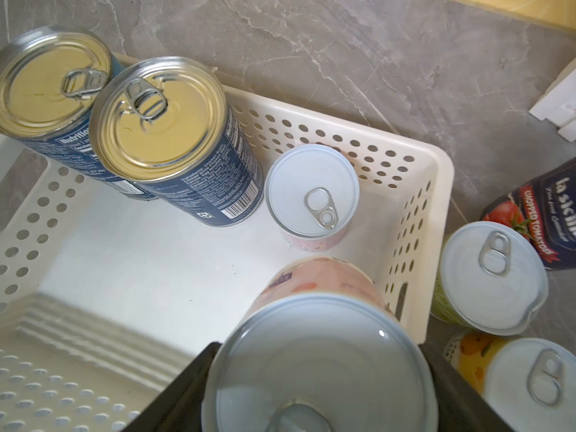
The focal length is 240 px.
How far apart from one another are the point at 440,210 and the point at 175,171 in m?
0.172

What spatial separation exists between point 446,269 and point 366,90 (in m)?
0.217

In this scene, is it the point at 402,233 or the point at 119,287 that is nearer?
the point at 402,233

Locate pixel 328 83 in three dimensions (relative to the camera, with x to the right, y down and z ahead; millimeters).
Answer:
(51, -152, 295)

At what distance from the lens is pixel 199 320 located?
23.7 centimetres

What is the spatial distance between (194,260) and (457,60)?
37.9 centimetres

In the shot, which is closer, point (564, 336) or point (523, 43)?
point (564, 336)

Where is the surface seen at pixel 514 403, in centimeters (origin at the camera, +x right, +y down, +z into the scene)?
(14.5, 11.2, 13.8)

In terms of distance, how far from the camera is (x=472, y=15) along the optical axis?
11.83 inches

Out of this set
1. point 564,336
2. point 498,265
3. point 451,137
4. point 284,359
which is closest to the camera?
point 284,359

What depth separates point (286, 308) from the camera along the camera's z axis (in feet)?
0.257

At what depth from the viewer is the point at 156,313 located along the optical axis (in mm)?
245

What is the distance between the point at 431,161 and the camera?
170 mm

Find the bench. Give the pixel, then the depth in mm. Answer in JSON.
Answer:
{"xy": [375, 56], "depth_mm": 298}

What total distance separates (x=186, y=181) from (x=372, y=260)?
170 mm

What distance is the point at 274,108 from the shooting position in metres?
0.193

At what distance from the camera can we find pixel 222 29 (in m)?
0.336

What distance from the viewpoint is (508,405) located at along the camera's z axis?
138 mm
